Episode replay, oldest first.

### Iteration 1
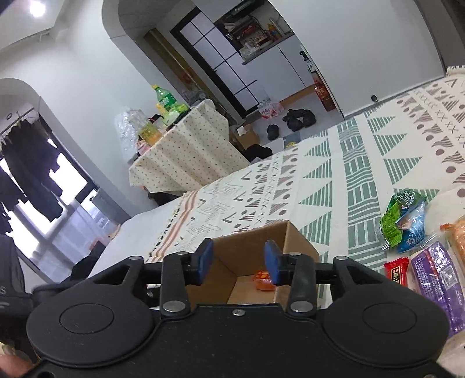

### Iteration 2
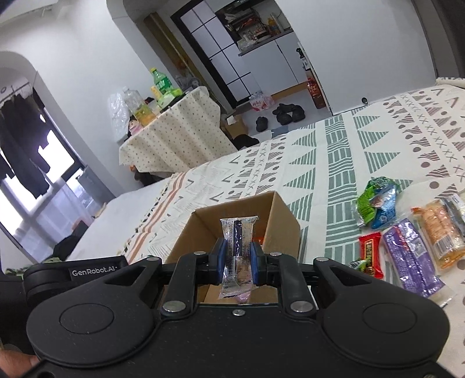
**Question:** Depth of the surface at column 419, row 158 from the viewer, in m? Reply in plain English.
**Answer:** 0.263m from the camera.

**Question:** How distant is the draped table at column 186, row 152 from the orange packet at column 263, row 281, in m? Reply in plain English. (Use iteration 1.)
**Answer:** 0.748m or so.

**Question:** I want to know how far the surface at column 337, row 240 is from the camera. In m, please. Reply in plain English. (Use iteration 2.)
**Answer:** About 0.268m.

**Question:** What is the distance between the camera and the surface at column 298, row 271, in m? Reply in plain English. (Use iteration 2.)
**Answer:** The camera is 0.080m from the surface at column 298, row 271.

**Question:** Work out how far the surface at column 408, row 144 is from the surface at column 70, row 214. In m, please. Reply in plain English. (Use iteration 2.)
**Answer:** About 3.044m.

